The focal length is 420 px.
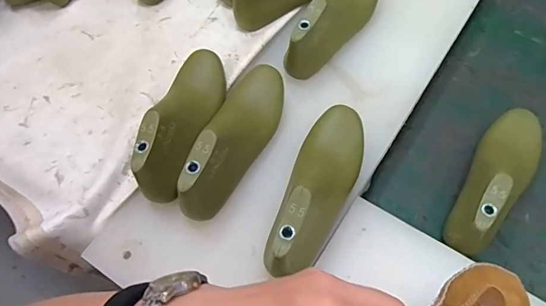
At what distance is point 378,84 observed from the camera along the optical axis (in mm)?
620

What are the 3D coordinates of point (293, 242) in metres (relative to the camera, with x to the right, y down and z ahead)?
(0.021, 0.091, 0.434)

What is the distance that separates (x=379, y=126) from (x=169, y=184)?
289 mm

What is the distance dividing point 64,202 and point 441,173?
0.506 meters

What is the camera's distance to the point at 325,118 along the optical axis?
21.49 inches

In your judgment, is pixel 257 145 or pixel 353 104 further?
pixel 353 104

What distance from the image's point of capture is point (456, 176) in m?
0.585

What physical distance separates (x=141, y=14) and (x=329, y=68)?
33.4 cm

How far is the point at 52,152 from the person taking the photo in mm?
581

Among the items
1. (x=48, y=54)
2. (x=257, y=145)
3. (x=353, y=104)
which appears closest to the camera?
(x=257, y=145)

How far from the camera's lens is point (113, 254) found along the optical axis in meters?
0.510

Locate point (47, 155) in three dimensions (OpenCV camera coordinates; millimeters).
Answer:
(-307, 3, 578)

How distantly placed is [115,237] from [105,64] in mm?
282

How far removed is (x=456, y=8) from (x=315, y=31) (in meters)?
0.254

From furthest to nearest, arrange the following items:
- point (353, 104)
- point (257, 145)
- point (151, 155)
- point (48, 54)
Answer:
1. point (48, 54)
2. point (353, 104)
3. point (257, 145)
4. point (151, 155)

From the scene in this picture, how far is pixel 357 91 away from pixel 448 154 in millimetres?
157

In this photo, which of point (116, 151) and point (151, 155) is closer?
point (151, 155)

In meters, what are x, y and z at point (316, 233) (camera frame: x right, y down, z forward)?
(0.048, 0.089, 0.470)

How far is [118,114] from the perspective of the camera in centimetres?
60.4

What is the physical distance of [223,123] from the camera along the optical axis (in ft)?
1.697

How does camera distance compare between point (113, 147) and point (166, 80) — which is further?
point (166, 80)

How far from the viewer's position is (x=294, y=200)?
443 mm

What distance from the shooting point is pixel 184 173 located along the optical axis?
474mm
